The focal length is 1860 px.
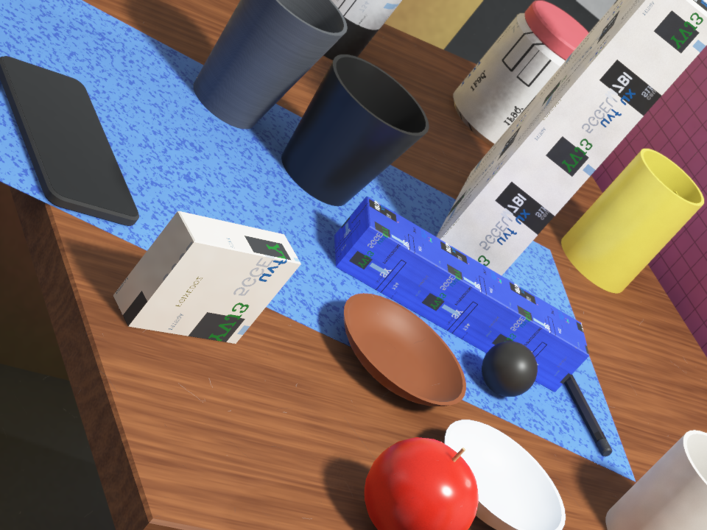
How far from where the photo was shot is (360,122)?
133.9 cm

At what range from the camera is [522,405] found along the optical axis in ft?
4.402

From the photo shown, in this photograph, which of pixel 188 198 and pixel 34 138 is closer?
pixel 34 138

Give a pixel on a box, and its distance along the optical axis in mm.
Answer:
(205, 278), 1099 mm

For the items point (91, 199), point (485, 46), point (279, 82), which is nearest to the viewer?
point (91, 199)

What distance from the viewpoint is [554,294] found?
5.005ft

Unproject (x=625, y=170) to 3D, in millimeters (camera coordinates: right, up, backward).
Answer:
(232, 81, -1583)

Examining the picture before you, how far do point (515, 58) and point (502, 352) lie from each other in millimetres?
420

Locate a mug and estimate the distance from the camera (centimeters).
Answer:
[632, 221], 156.8 centimeters

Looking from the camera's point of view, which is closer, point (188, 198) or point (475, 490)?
point (475, 490)

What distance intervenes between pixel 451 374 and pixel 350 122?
0.202 m

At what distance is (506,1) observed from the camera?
14.375ft

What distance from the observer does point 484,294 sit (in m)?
1.339

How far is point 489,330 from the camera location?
1.357 meters

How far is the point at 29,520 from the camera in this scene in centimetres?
197.3

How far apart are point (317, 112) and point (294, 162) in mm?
44

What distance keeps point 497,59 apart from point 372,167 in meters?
0.337

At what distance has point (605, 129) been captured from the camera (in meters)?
1.356

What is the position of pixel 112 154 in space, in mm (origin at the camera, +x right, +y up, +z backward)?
(-159, 73, -1224)
